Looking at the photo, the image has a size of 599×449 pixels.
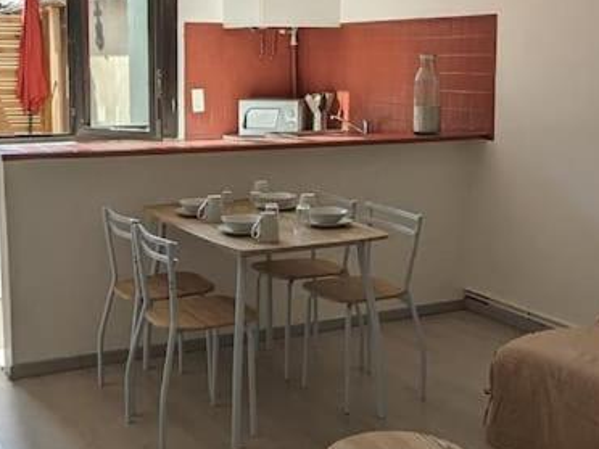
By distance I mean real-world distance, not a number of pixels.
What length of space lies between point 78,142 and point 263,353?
223 centimetres

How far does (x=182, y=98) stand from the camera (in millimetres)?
6136

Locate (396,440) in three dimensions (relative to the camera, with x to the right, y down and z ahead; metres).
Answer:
(0.26, 0.57, 2.48)

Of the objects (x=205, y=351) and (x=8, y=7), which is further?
(x=8, y=7)

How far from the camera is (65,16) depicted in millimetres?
6045

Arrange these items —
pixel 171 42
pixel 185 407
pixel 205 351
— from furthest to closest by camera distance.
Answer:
pixel 171 42 > pixel 205 351 > pixel 185 407

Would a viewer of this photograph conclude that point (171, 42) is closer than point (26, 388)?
No

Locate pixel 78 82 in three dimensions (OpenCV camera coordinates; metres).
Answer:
(-1.41, -0.91, 5.89)

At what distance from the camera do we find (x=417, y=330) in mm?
3756

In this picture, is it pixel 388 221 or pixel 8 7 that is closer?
pixel 388 221

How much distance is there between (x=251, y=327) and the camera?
3502 mm

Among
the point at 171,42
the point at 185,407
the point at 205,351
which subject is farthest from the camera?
the point at 171,42

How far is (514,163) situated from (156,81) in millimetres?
2558

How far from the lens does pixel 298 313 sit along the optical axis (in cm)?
456

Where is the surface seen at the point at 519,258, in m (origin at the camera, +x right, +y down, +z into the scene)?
(1.10, 0.17, 4.64)

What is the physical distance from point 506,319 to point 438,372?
805 millimetres

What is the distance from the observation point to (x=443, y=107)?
5074mm

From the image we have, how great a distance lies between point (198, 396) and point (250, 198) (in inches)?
37.8

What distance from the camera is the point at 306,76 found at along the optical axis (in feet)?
20.9

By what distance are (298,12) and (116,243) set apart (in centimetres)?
223

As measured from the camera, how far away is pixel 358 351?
4363 millimetres

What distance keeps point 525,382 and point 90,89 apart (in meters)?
3.75

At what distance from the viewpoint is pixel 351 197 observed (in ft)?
15.1
